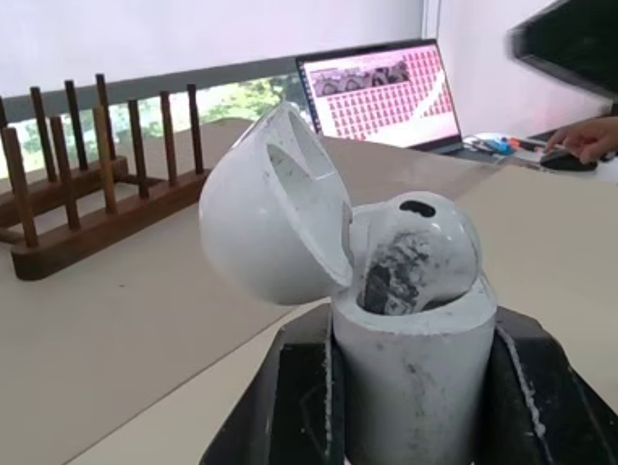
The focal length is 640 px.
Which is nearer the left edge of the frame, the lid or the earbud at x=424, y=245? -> the lid
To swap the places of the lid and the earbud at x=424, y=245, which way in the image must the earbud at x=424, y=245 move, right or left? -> left
